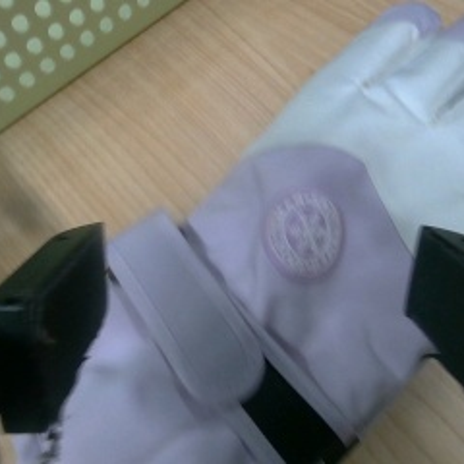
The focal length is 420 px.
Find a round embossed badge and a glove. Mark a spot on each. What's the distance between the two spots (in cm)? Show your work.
Round embossed badge: pixel (302, 221), depth ≈ 14.3 cm
Glove: pixel (281, 321), depth ≈ 13.6 cm
Difference in the image plane ≈ 3.4 cm
Depth difference = 14.3 - 13.6 = 0.7 cm
Straight-line distance = √(difference in the image plane² + depth difference²) = √(3.4² + 0.7²) = 3.5 cm
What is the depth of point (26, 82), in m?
0.251
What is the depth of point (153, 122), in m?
0.254
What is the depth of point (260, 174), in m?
0.154
